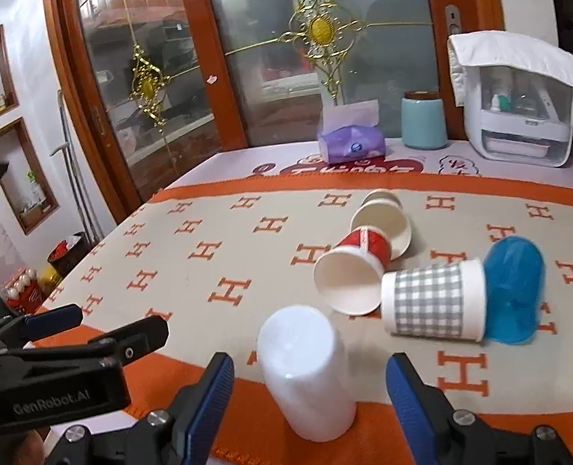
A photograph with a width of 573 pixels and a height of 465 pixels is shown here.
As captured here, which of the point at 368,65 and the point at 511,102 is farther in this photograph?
the point at 368,65

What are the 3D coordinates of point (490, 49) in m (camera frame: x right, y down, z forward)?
(0.381, -0.385, 0.413)

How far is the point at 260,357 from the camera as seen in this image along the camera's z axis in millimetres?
163

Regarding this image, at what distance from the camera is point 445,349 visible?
22.2 cm

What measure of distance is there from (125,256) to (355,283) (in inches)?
17.36

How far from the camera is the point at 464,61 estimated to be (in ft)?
1.448

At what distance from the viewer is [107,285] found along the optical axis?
445 mm

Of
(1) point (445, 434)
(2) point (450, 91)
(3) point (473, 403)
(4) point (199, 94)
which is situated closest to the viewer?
(1) point (445, 434)

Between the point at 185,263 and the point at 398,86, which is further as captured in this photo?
the point at 398,86

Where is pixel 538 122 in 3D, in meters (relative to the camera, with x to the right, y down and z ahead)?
(0.507, -0.259, 0.436)

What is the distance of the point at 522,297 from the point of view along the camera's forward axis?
0.178m

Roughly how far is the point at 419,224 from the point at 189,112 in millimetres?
1061

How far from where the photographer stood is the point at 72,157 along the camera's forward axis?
1.211 meters

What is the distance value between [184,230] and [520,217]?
1.845 ft

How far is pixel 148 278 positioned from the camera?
0.427m

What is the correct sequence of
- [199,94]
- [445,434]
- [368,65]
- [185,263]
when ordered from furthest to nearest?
[199,94] → [368,65] → [185,263] → [445,434]

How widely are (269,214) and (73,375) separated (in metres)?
0.426

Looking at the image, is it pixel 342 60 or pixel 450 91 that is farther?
pixel 342 60

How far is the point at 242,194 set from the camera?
1.991 ft

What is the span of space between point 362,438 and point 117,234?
65.1 centimetres

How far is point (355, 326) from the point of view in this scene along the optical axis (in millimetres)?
270

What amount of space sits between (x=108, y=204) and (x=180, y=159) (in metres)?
0.436

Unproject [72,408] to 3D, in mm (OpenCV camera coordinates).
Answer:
(-88, 64, 82)
